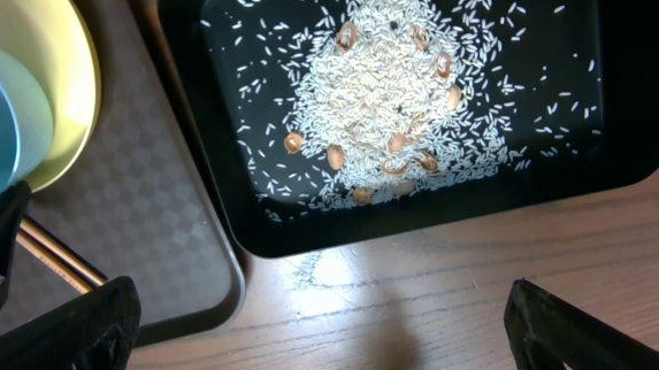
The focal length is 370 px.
What's the along-axis gap between the gripper tips and the shallow black rectangular tray at (628, 39), in mm? A rough figure will do. Answer: 164 mm.
With depth held fixed, what translation aligns the gripper with the yellow plate at (15, 12), in mm? A rough figure will do. Answer: Left: 208 mm, up: 68 mm.
Left or right of the gripper: the shallow black rectangular tray at (628, 39)? Answer: Right.
